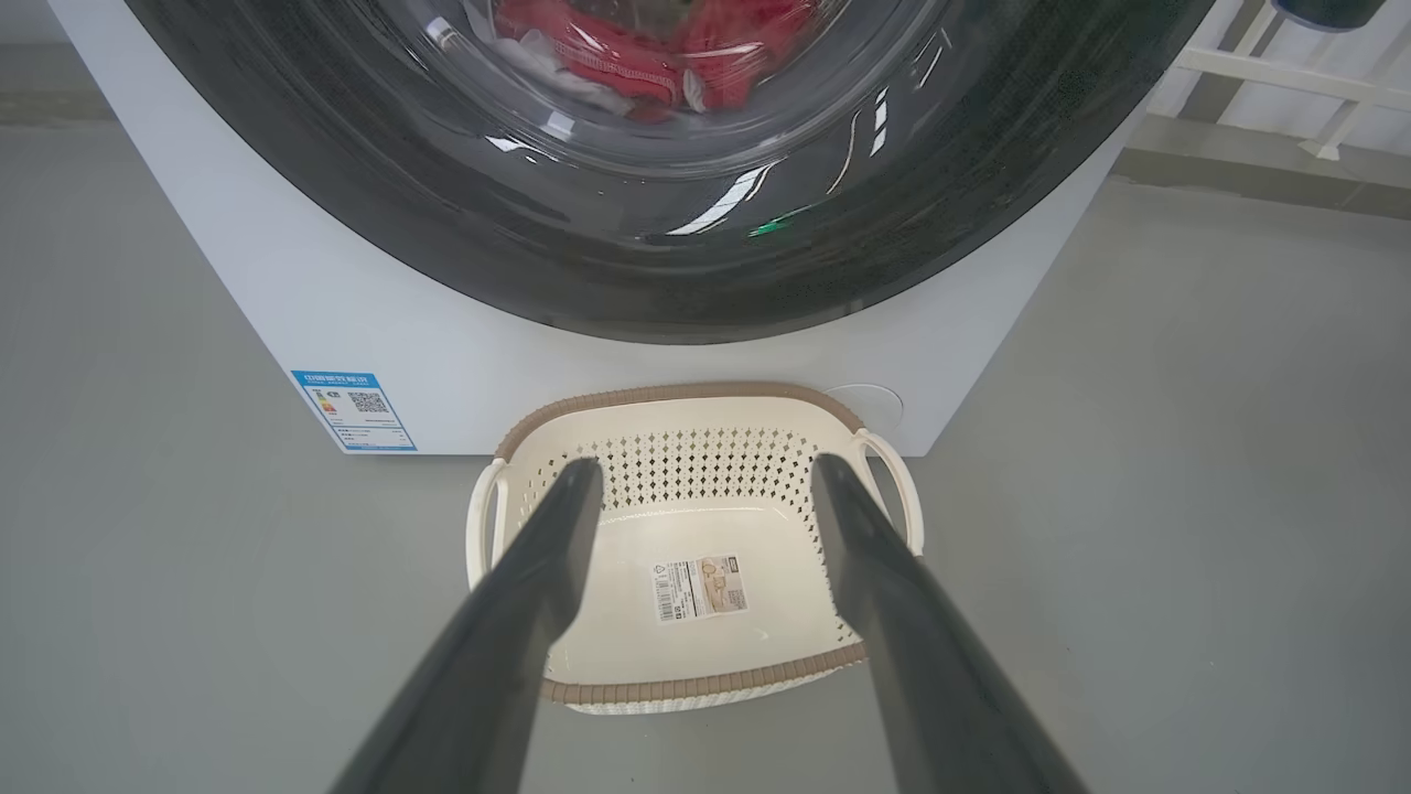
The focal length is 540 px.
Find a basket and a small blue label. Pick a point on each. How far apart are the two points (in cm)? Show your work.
Basket: pixel (708, 626), depth ≈ 45.3 cm
Small blue label: pixel (345, 395), depth ≈ 44.2 cm
Offset in the image plane ≈ 35.7 cm
Depth offset = 45.3 − 44.2 = 1.1 cm
Straight-line distance = √(offset in the image plane² + depth offset²) = √(35.7² + 1.1²) = 35.7 cm
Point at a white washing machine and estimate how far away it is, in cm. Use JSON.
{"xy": [507, 233], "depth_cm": 30.8}
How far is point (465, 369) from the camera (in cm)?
42.7
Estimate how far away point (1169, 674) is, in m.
0.47
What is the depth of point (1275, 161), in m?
1.07
